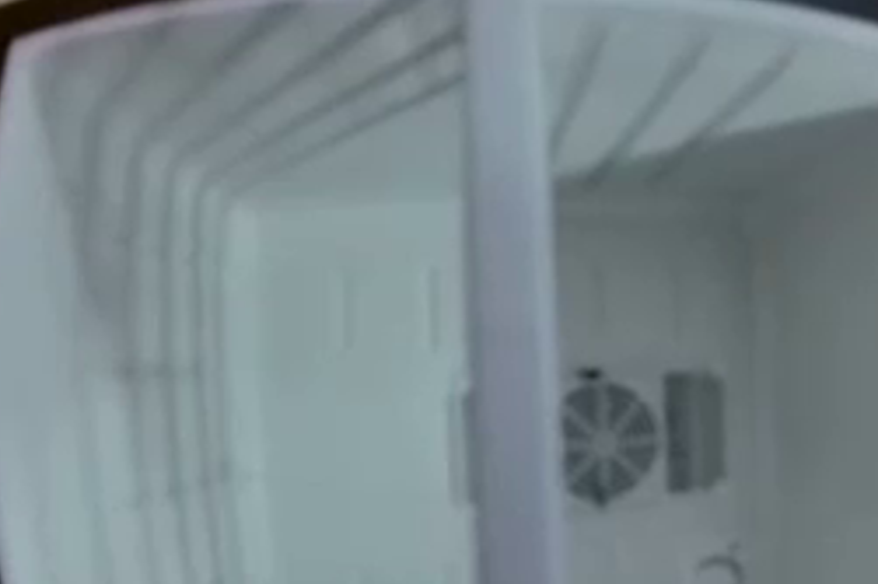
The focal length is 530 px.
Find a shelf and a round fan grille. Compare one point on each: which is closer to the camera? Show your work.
Shelf: pixel (508, 264), depth ≈ 7.4 cm
Round fan grille: pixel (610, 435), depth ≈ 35.3 cm
Comparison: 7.4 < 35.3
Closer: shelf
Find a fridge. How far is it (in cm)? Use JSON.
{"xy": [82, 368], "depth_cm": 17.9}
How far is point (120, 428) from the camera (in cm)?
20.3
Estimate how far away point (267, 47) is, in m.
0.168
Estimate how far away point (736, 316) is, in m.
0.367
